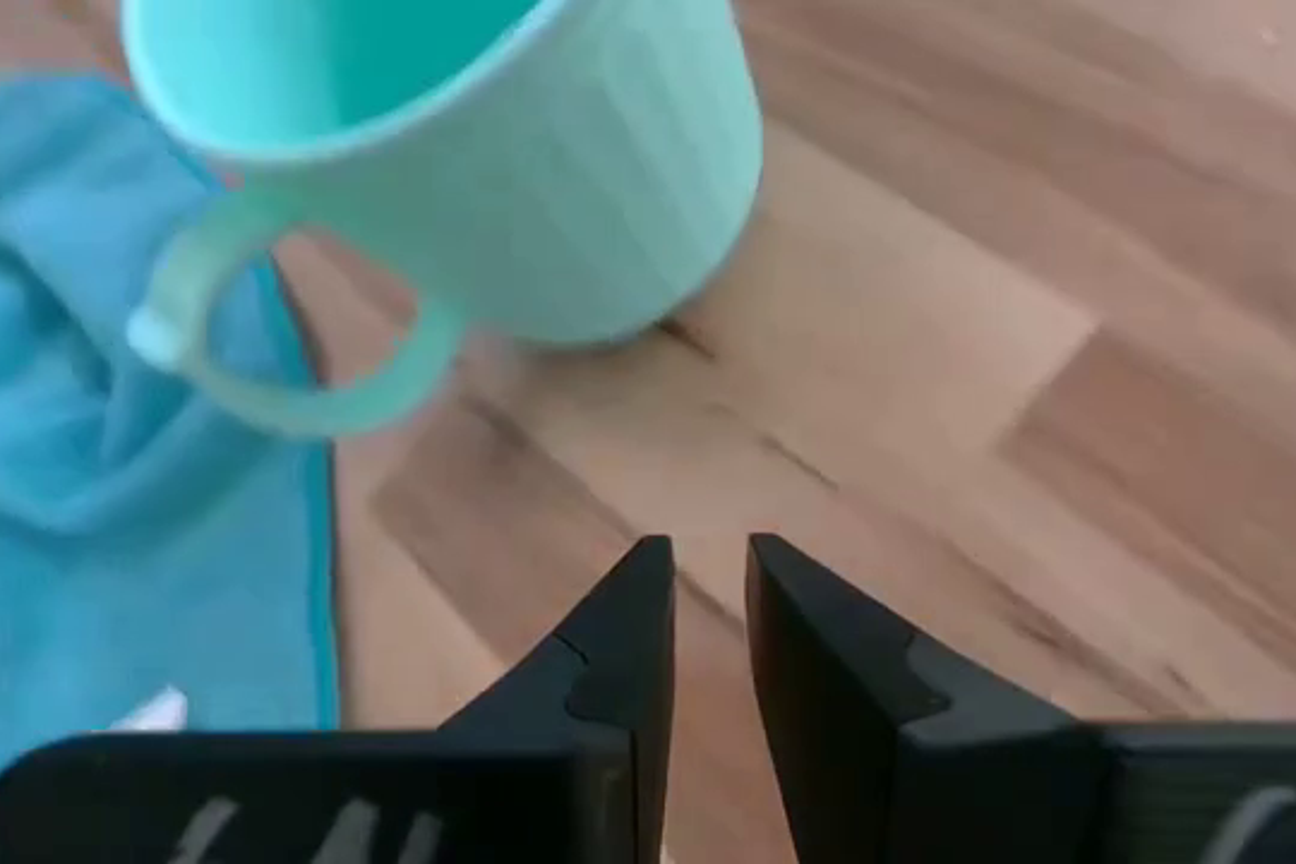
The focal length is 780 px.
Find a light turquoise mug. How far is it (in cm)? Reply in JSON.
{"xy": [514, 140], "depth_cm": 10.1}
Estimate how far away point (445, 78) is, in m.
0.17
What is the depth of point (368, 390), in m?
0.16
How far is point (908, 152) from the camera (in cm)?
16.9
